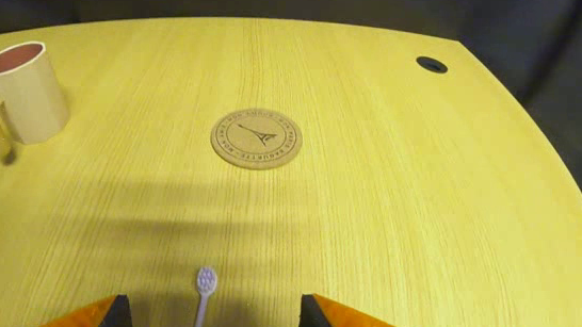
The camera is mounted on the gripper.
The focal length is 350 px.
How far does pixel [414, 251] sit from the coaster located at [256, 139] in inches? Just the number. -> 7.5
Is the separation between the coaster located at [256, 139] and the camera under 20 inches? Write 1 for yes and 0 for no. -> 1
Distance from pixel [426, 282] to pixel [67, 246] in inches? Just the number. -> 11.3
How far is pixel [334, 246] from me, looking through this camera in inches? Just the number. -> 10.2
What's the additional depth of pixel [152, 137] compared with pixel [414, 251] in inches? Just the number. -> 2.1
